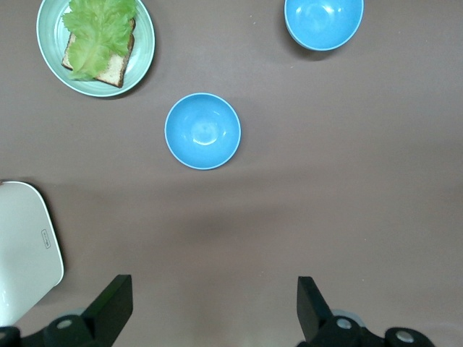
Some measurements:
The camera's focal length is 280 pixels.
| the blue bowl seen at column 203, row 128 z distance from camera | 53.5 cm |
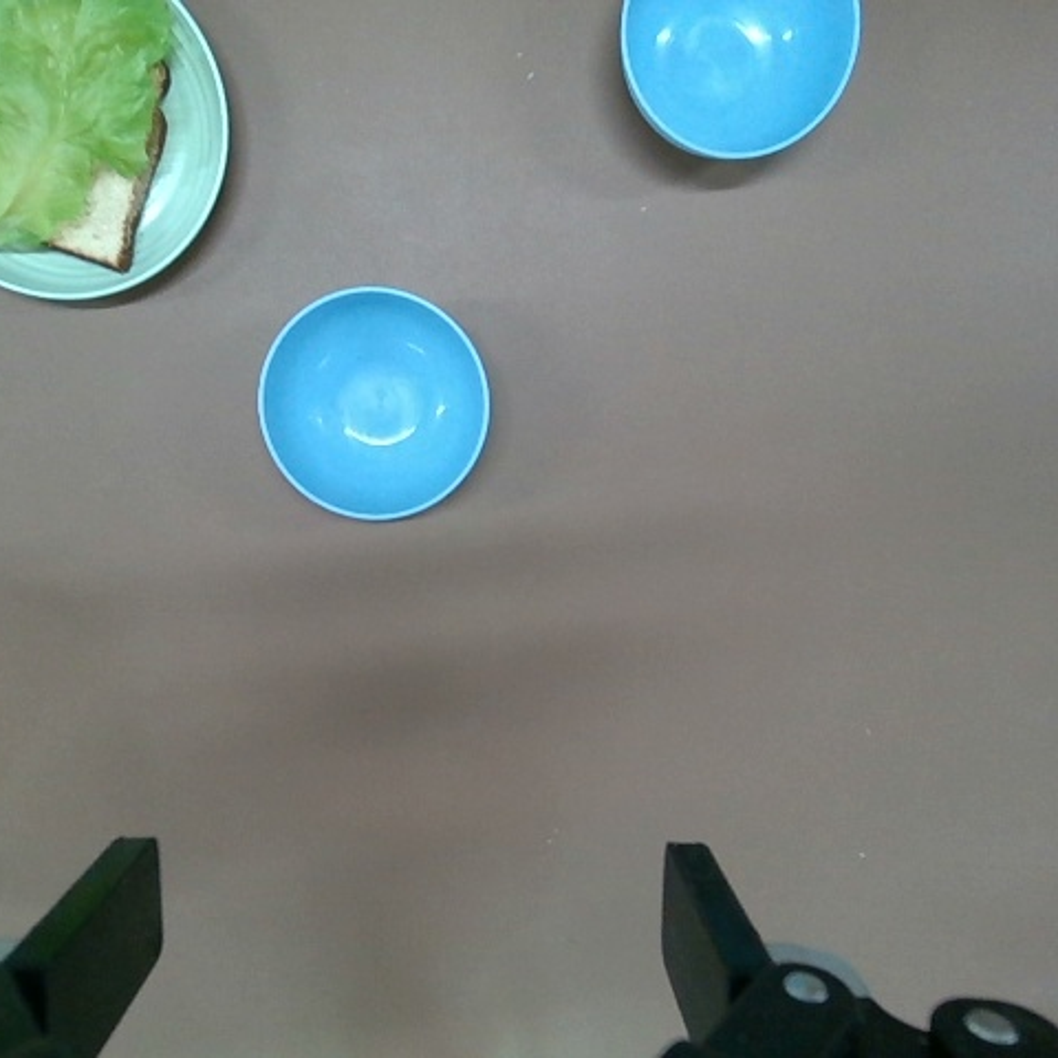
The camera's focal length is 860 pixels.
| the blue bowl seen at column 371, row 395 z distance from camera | 53.8 cm |
